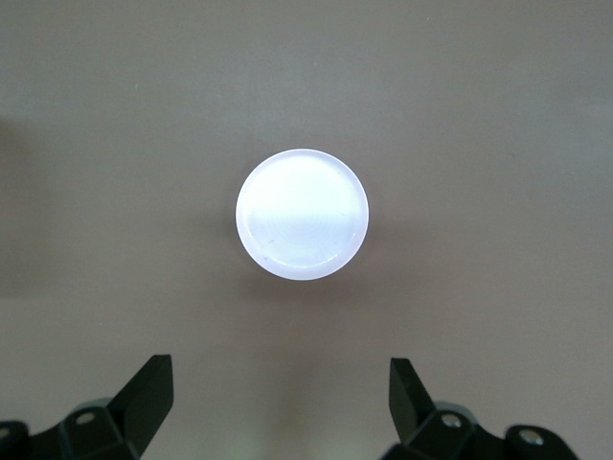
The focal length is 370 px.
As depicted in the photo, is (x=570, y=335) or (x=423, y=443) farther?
(x=570, y=335)

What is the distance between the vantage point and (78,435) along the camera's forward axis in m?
0.099

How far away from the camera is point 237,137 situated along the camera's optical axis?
512 mm

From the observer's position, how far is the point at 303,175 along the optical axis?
1.714 feet

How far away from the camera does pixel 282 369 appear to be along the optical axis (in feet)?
1.904

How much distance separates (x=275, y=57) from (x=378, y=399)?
0.539 m

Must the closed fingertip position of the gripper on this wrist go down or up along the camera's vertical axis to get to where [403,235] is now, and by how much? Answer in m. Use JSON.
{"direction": "up", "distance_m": 0.054}

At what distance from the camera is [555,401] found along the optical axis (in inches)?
23.96

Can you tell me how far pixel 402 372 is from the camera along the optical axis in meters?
0.133

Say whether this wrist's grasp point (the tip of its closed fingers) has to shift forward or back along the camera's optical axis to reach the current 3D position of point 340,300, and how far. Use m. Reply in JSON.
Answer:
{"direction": "forward", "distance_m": 0.399}

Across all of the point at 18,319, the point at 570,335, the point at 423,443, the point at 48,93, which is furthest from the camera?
the point at 570,335

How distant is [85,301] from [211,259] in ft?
0.655

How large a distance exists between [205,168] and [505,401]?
23.71 inches

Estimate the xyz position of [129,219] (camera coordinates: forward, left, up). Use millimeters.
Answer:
(527, 256, 17)

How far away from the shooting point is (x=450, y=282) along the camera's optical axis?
56.4cm

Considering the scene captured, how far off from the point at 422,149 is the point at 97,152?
0.454m

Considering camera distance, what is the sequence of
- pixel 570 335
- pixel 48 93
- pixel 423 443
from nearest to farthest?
pixel 423 443
pixel 48 93
pixel 570 335

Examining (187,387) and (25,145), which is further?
(187,387)

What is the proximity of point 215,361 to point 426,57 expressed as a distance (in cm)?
54.0

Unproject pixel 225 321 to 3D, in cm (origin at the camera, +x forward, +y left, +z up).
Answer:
(56.2, 12.6, -13.6)

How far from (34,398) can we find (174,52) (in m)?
0.563

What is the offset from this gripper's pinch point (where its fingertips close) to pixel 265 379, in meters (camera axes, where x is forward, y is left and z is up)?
(0.418, 0.057, -0.172)

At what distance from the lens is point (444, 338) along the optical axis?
0.581 meters

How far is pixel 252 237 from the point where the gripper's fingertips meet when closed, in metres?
0.380

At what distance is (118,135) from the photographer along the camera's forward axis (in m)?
0.505

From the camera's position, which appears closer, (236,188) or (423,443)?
(423,443)

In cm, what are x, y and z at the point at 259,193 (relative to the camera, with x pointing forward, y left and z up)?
(52.4, 7.0, 5.4)
